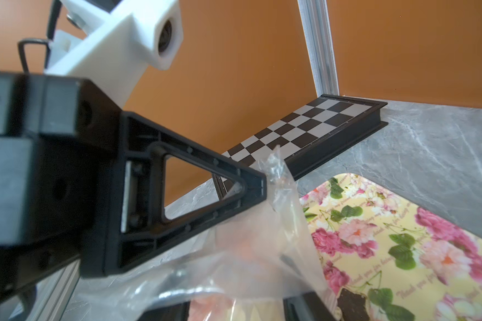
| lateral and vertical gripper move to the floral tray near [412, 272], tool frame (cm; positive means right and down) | [+15.0, +6.3] |
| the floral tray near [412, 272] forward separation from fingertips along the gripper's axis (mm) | 41 |
